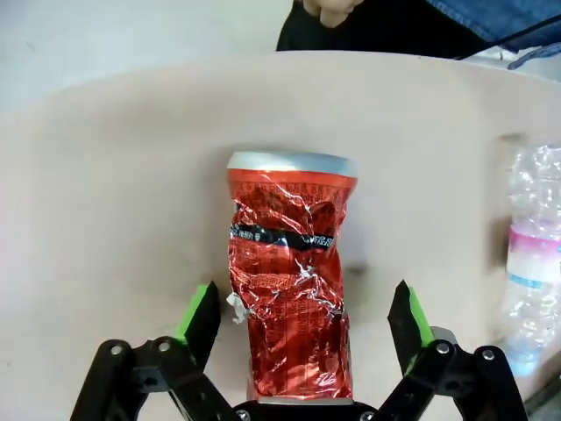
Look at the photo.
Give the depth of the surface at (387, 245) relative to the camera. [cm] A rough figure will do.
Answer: 16 centimeters
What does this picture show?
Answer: A crumpled red can lies on a pale table between two black gripper fingers with green inner pads, with a clear plastic bottle at the right and part of a person at the top.
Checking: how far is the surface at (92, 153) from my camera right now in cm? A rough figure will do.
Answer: 13 centimeters
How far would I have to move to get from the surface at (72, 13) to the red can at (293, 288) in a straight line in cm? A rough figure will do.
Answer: 118 centimeters
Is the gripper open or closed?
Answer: The gripper is open, with its two fingers spread apart.
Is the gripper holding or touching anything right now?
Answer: It doesn't appear to be gripping anything, since there is space between each of its fingertips and the item in the middle.
